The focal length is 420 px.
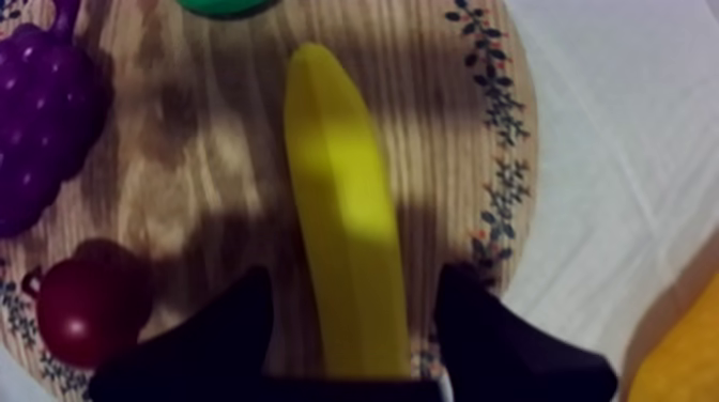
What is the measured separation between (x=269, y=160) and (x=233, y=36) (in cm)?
5.9

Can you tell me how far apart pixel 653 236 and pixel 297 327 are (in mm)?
224

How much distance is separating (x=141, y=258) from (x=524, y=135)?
0.603 feet

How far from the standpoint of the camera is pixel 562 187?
0.679 ft

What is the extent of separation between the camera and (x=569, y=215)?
0.21m

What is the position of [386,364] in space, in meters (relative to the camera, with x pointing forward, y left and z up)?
(0.144, -0.006, -0.059)

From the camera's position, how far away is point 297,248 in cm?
17.6

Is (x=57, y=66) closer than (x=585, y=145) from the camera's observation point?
Yes

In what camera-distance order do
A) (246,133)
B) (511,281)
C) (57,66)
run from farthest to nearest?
(511,281) > (246,133) > (57,66)

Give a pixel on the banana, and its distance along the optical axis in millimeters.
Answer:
[342,214], 139 millimeters

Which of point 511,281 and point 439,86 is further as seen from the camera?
point 511,281

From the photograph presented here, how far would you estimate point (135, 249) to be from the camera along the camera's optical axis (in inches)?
6.38

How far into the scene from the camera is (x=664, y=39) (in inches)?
8.85

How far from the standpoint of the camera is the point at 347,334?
143 millimetres

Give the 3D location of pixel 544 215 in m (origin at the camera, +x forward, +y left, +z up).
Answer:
(0.205, -0.090, -0.007)

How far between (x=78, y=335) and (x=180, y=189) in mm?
75

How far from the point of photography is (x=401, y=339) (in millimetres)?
148

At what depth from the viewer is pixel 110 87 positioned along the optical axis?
0.16 metres
